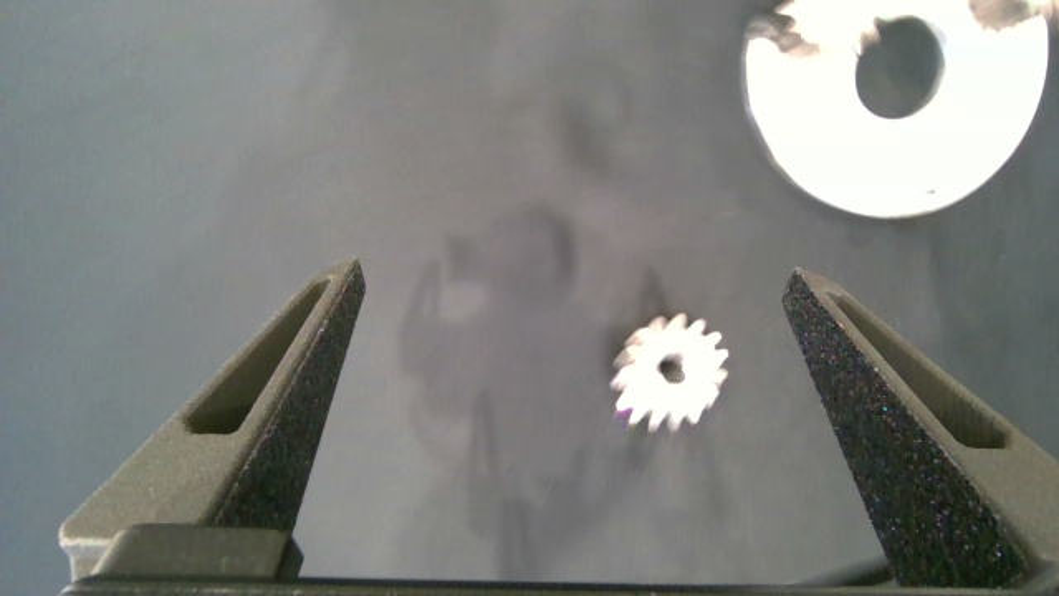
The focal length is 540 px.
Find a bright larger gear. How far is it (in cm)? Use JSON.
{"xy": [670, 374], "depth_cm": 25.7}
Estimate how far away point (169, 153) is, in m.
0.25
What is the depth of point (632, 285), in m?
0.27
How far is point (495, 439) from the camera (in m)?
0.28
